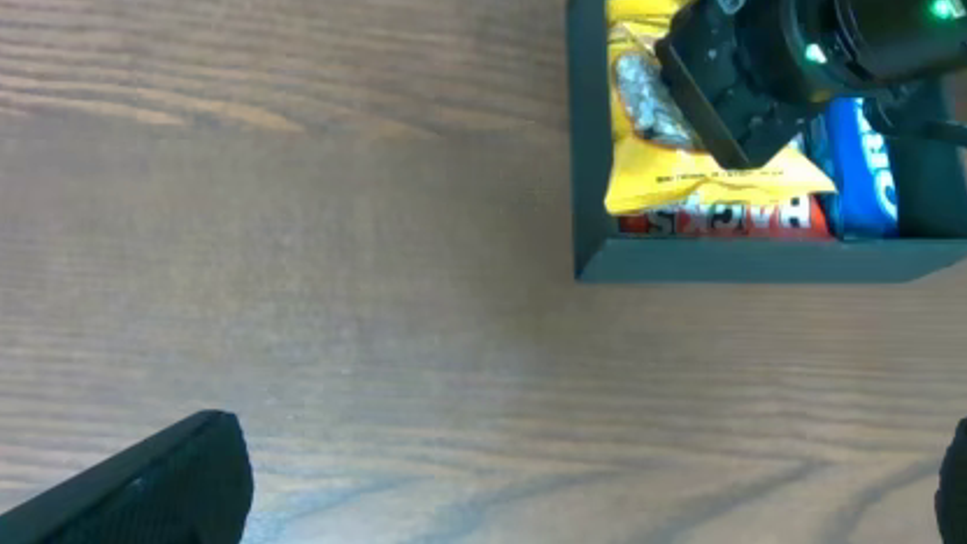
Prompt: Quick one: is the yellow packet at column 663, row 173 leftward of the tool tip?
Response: no

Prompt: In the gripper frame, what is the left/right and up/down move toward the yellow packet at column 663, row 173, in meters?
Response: 0.032 meters to the right, 0.067 meters down

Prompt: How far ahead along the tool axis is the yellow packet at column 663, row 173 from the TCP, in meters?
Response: 0.226 meters

